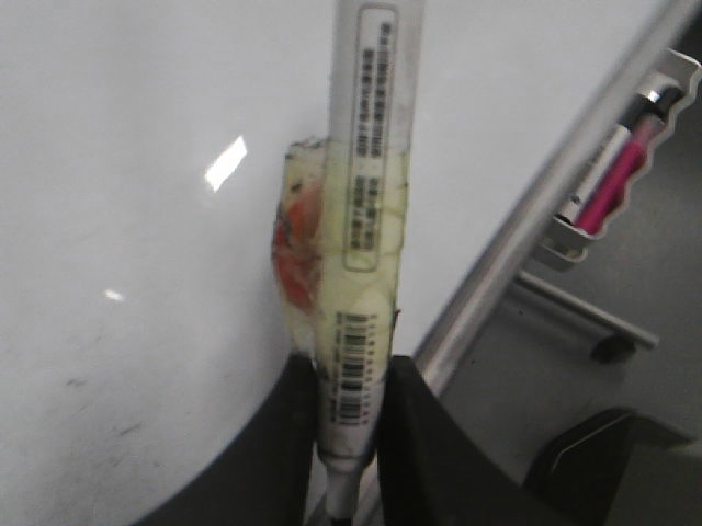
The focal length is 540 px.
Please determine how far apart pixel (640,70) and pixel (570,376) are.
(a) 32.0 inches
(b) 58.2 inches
a
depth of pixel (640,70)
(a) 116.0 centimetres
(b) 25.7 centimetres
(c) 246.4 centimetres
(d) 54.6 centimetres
b
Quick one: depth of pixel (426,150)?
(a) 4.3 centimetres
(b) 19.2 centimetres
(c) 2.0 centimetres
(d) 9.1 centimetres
b
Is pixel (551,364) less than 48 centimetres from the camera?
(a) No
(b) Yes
a
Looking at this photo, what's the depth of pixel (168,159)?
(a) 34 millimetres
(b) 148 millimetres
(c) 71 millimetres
b
